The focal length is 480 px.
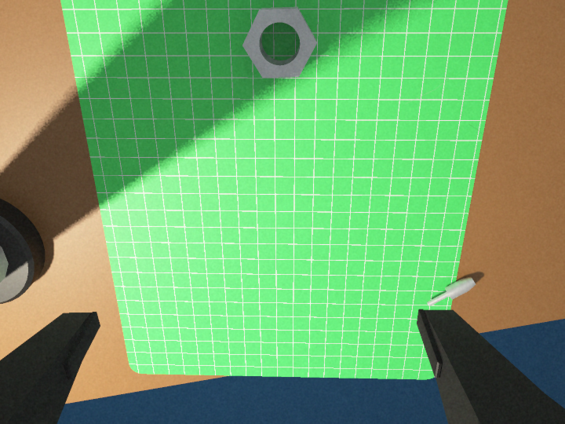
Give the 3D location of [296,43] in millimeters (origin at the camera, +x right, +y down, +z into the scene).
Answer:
(9, -106, 301)

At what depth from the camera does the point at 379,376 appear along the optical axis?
420 mm

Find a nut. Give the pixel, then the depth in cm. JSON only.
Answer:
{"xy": [264, 59], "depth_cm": 28.6}

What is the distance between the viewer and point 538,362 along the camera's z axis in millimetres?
1616

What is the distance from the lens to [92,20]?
299mm

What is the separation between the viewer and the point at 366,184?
341 millimetres

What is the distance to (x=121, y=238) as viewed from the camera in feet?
1.203

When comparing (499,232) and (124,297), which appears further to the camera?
(124,297)

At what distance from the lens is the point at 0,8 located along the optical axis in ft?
0.976

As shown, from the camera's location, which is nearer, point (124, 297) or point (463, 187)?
point (463, 187)

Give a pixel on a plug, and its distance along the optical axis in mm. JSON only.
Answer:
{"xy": [454, 290], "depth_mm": 367}

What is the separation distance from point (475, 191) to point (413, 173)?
0.157 ft

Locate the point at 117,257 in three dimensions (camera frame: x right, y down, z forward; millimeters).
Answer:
(-130, 36, 375)

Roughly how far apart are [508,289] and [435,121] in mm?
155

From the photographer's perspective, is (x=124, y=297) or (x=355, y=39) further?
(x=124, y=297)

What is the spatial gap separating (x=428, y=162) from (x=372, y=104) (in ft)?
0.191

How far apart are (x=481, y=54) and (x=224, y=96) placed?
0.548ft

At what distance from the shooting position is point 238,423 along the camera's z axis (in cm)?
178.9

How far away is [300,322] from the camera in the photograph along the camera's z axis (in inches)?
15.61
